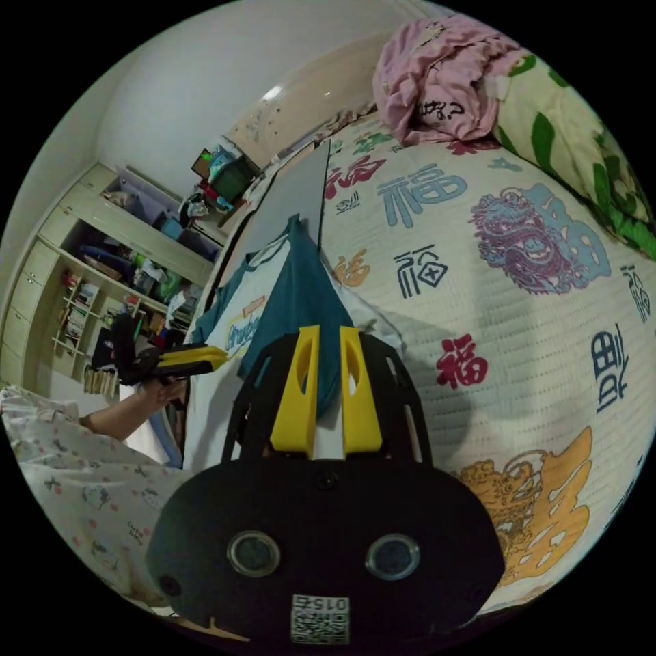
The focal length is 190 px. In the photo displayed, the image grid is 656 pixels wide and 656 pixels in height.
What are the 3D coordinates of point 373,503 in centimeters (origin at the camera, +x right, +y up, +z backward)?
(1.2, -4.5, -4.0)

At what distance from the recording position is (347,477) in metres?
0.046

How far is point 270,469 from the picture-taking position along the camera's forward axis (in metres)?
0.047

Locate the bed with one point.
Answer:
[547, 329]

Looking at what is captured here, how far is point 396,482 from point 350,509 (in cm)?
1.5

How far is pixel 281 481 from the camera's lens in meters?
0.045

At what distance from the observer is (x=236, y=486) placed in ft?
0.137

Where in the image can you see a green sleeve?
(300, 307)

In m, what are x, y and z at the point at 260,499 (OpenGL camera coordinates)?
(-0.019, -0.044, -0.039)

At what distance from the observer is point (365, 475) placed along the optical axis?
0.047 m

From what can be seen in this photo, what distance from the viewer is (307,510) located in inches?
1.51

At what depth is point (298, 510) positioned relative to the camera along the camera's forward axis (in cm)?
3.8

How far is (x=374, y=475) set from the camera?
0.046 metres
